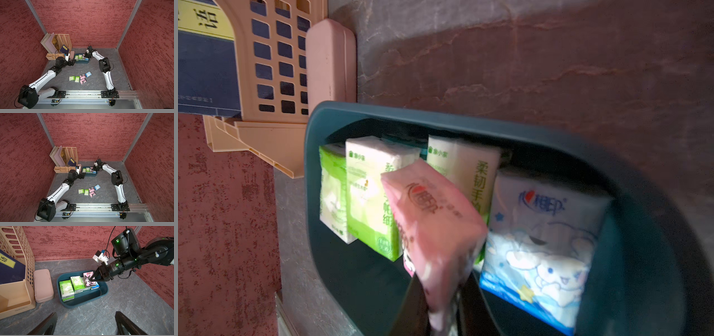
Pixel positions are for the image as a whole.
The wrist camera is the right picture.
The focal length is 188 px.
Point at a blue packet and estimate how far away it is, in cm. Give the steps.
Location: (540, 250)
Endpoints: (519, 307), (556, 177)
Size in the image = √((556 - 519)² + (307 - 177)²) = 135 px
Real size ≈ 7.3 cm
Depth = focal length × real size / size in the image = 188 × 7.3 / 135 = 10.2 cm
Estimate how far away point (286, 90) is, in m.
0.232
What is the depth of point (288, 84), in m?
0.233
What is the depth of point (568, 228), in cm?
9.0
